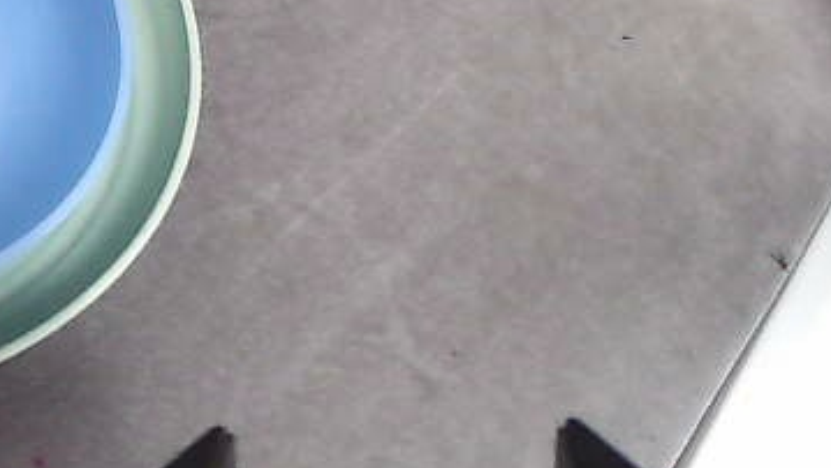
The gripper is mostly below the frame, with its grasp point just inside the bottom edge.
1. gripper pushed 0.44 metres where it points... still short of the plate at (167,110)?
No
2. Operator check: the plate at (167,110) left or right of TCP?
Left
